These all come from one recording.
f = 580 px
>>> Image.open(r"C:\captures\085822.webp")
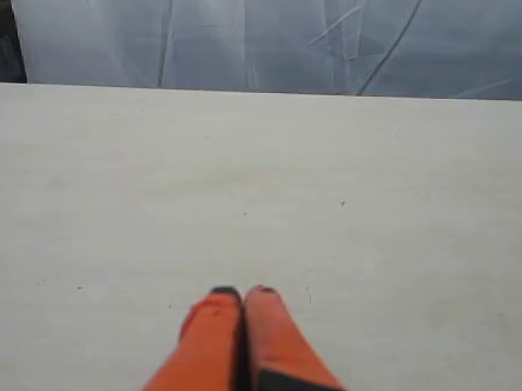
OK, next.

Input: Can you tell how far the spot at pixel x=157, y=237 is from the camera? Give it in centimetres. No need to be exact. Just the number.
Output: 44
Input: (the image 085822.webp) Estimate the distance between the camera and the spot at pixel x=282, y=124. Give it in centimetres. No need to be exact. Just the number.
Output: 62
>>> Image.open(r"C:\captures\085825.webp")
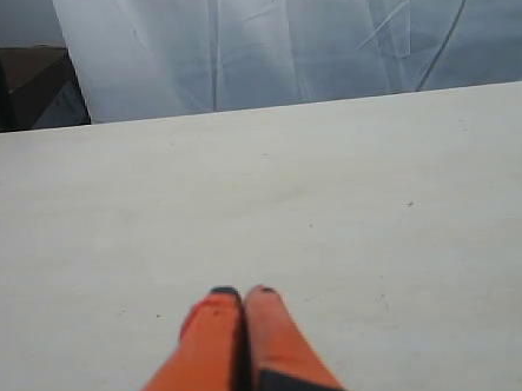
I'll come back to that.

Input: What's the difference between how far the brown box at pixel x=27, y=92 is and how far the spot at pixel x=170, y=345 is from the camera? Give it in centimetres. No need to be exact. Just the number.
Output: 50
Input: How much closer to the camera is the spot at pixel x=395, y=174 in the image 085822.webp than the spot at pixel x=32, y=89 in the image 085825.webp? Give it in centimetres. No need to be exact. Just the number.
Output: 35
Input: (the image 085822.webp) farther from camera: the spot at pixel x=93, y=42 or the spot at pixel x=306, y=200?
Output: spot at pixel x=93, y=42
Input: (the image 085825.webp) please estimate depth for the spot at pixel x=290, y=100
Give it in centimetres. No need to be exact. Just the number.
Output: 83
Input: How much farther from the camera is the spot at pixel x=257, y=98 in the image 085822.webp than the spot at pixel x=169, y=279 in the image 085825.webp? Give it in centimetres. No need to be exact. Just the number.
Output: 24
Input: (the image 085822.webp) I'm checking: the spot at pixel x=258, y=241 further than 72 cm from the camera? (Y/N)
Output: N
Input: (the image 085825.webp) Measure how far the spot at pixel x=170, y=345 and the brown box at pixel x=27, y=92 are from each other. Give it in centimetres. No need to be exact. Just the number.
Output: 63
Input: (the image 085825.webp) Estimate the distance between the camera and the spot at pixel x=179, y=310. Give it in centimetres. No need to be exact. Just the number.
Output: 41
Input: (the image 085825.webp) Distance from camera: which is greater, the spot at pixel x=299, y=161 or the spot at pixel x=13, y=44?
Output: spot at pixel x=13, y=44
